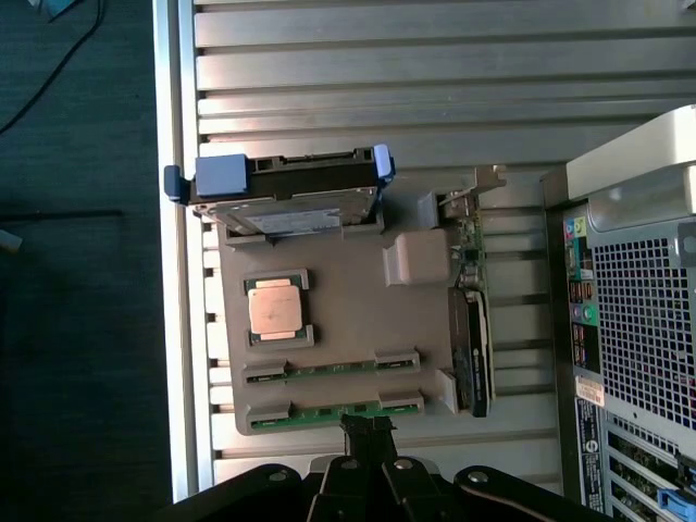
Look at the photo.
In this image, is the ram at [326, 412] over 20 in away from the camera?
Nope.
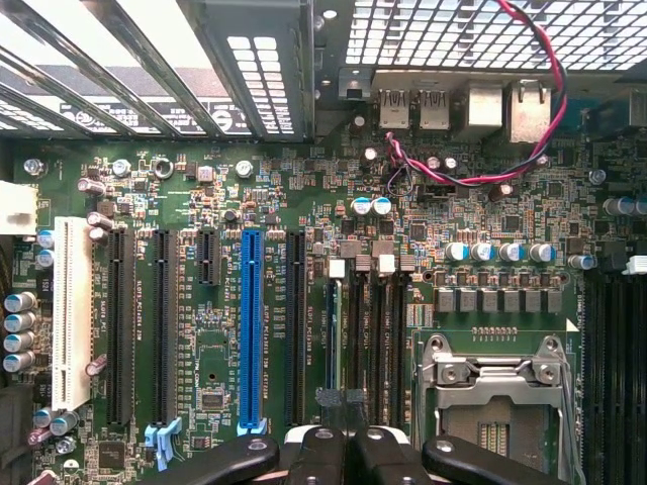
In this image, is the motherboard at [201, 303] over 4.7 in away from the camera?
Yep.
